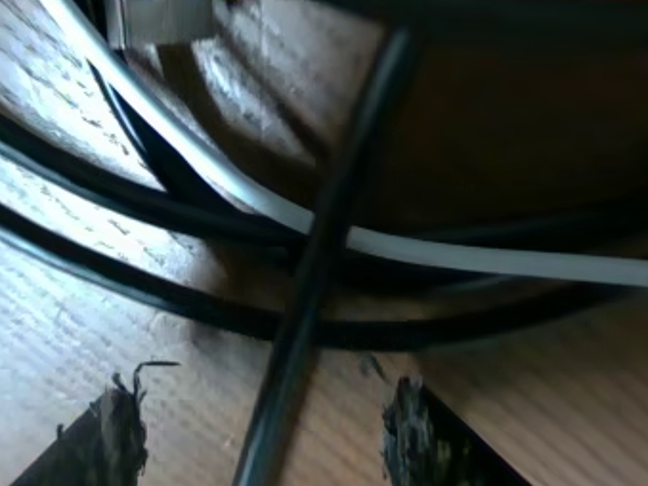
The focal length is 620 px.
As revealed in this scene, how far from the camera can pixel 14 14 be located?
8.2 cm

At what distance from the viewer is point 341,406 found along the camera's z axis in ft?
0.368

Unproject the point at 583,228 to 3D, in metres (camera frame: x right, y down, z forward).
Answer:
(0.035, -0.002, 0.089)

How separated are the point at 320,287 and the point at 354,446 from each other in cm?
3.8

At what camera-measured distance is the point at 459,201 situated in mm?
90

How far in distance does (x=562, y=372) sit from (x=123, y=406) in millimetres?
68

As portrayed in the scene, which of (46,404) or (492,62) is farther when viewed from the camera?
(46,404)

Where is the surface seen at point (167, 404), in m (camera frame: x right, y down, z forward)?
(-0.030, 0.031, 0.117)

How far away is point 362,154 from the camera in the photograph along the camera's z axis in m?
0.085

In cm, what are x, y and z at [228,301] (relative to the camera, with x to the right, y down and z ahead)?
(-1.6, 1.0, 10.2)

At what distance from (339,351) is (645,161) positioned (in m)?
0.052

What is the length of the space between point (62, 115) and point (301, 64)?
37mm

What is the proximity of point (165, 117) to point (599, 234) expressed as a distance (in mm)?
61

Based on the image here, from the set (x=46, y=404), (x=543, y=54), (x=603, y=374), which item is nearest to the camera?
(x=543, y=54)

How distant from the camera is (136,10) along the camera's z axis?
3.00 inches

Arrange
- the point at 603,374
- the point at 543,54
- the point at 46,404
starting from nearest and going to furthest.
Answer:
the point at 543,54 → the point at 603,374 → the point at 46,404

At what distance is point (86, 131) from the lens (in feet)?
0.296

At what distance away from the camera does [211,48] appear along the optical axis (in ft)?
0.270

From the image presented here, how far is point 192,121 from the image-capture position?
0.088m

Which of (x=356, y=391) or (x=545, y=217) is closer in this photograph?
(x=545, y=217)

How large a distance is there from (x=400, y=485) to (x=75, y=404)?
2.60 inches

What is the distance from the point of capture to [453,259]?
0.089m

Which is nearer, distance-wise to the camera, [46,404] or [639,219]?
[639,219]
